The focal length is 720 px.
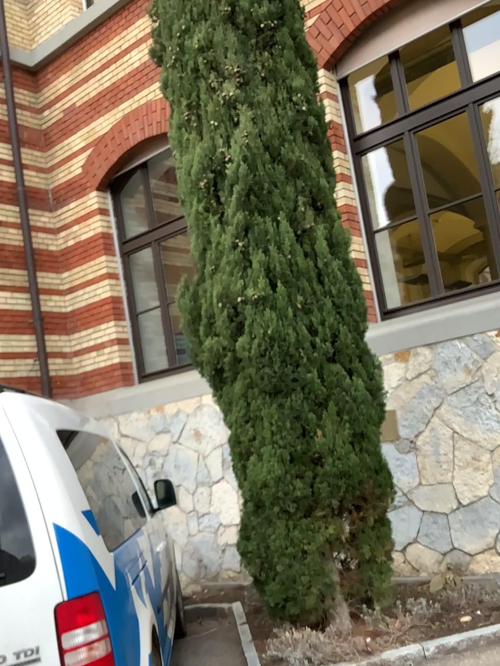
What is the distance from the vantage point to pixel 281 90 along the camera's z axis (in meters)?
4.83

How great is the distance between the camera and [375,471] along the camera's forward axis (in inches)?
180

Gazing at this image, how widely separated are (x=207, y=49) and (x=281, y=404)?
246 cm

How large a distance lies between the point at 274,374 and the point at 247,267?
0.71 meters

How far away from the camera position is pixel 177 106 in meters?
5.05

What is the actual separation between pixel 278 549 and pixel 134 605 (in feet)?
5.60

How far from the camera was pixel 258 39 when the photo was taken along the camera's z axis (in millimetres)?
4908

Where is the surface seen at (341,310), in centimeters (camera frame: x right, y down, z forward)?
(60, -14, 464)

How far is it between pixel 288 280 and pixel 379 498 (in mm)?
1534

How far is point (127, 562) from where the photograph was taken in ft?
10.1

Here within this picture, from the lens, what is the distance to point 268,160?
4.71m

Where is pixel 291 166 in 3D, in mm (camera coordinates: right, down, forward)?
(277, -1094, 4747)

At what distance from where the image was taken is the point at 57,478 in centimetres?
256

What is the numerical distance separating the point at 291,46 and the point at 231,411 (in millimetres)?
2506

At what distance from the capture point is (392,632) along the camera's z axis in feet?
14.3

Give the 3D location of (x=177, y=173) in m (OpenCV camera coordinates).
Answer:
(-0.50, -1.10, 4.99)

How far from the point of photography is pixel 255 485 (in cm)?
461
